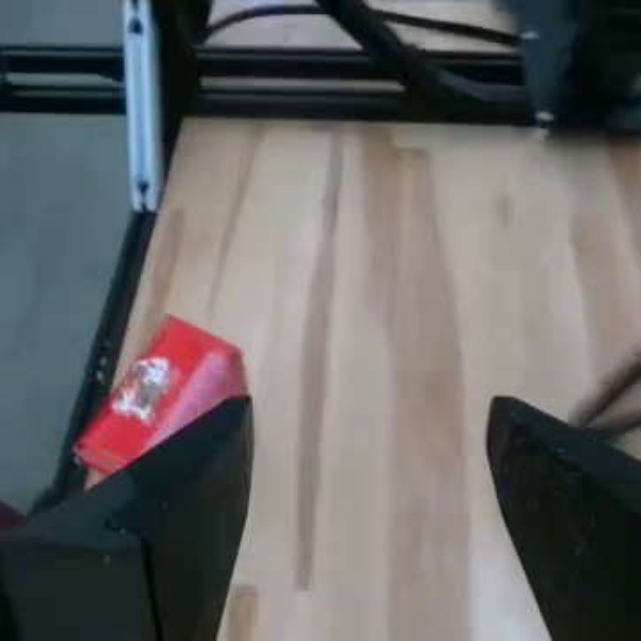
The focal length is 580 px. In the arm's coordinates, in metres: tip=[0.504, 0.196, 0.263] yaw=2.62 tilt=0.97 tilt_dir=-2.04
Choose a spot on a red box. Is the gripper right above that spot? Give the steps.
Red box: at (187, 373)
Going straight down, the gripper lands at: (371, 619)
Gap right in the picture: about -0.078 m
Gap up in the picture: about 0.084 m
Picture right, in the arm's axes = (cos(yaw), sin(yaw)) = (cos(2.62), sin(2.62)) = (-0.867, 0.498)
Picture up, in the arm's axes = (-sin(yaw), cos(yaw)) = (-0.498, -0.867)
Move = gap right * picture right + gap up * picture up = -0.078 * (-0.867, 0.498) + 0.084 * (-0.498, -0.867) = (0.026, -0.112) m
New position = tip + move = (0.504, 0.196) + (0.026, -0.112) = (0.530, 0.084) m
Distance to move = sqrt(0.026^2 + (-0.112)^2) = 0.115 m
Lined up (within 0.02 m)? 0.115 >= 0.02, so no
